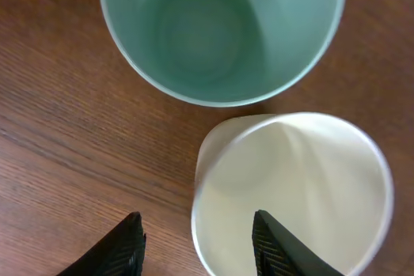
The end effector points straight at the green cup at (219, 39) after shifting 1 cm right and 5 cm up.
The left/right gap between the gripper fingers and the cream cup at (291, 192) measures 6 cm right.
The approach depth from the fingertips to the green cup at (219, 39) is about 10 cm.
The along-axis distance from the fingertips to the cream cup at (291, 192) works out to 7 cm.
